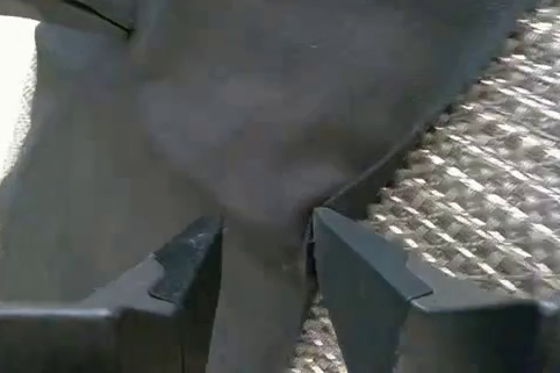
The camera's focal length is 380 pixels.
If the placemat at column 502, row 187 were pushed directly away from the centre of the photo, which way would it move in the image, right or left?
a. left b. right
b. right
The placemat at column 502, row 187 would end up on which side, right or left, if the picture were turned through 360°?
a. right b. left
a. right
